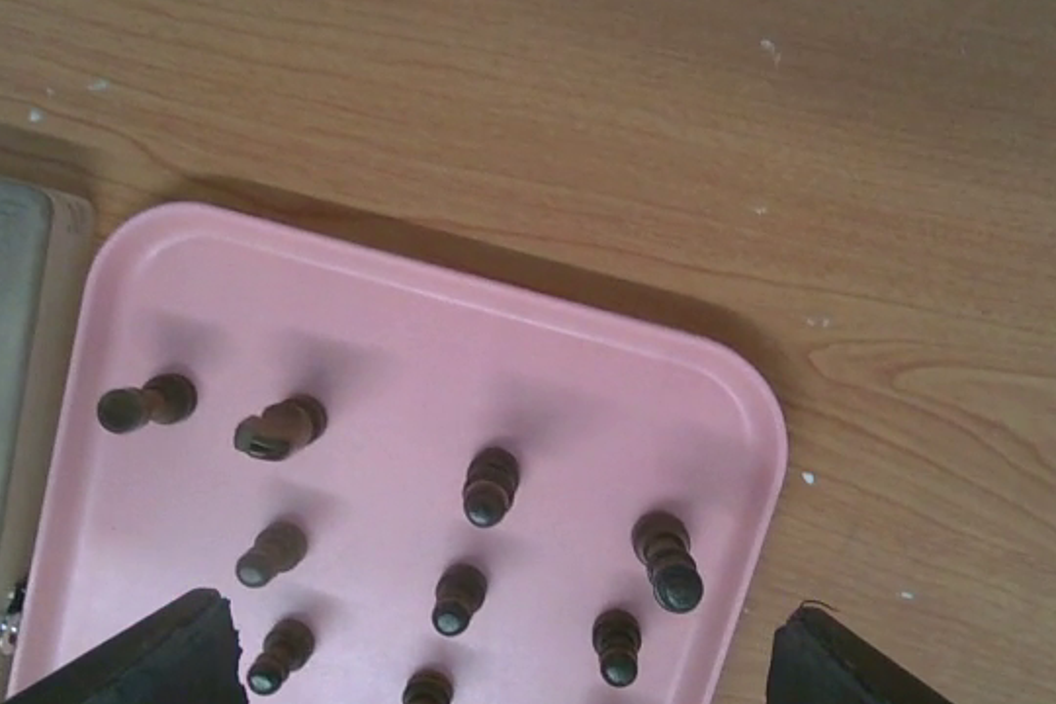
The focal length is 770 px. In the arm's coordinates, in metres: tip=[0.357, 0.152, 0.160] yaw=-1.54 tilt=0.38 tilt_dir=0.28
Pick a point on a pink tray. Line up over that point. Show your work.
Pink tray: at (628, 417)
Going straight down, the gripper lands at: (557, 442)
Offset right in the image ≈ 0.022 m
Offset up in the image ≈ 0.008 m
Image right, in the arm's axes = (cos(yaw), sin(yaw)) = (cos(-1.54), sin(-1.54)) = (0.031, -1.000)
Image up, in the arm's axes = (-sin(yaw), cos(yaw)) = (1.000, 0.031)
Move = offset right · image right + offset up · image up = 0.022 · (0.031, -1.000) + 0.008 · (1.000, 0.031) = (0.009, -0.022) m
Goal = tip + move = (0.357, 0.152) + (0.009, -0.022) = (0.366, 0.130) m
Distance to move = √(0.009² + (-0.022)²) = 0.024 m
Lined up before the move (within 0.02 m)? 0.024 ≥ 0.02, so no
